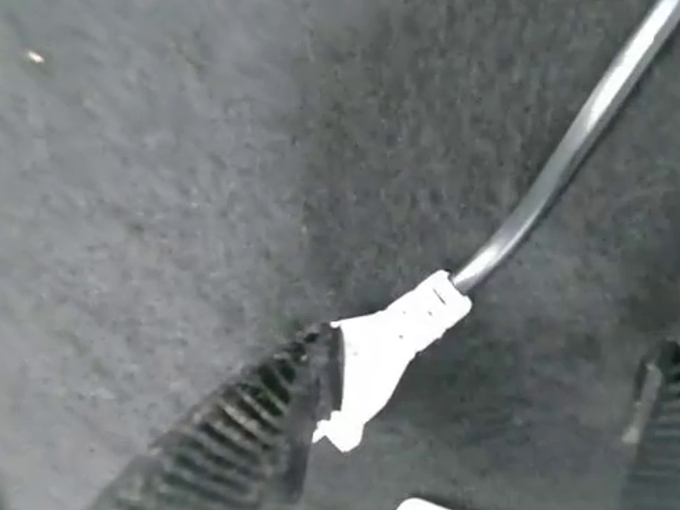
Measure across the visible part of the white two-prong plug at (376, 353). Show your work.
Physical span ≈ 1.8 cm
Opposite edges: (337, 321), (402, 375)
Span in pixels = √((402 − 337)² + (375 − 321)²) = 85 px
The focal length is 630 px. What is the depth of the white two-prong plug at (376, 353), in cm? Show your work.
Depth = focal length × physical span ÷ span in pixels = 630 × 1.8 ÷ 85 = 13.3 cm
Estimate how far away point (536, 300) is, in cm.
12.2
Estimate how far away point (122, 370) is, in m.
0.138
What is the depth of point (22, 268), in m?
0.127
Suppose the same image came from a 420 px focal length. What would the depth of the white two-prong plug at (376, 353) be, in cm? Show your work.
Depth = focal length × physical span ÷ span in pixels = 420 × 1.8 ÷ 85 = 8.9 cm
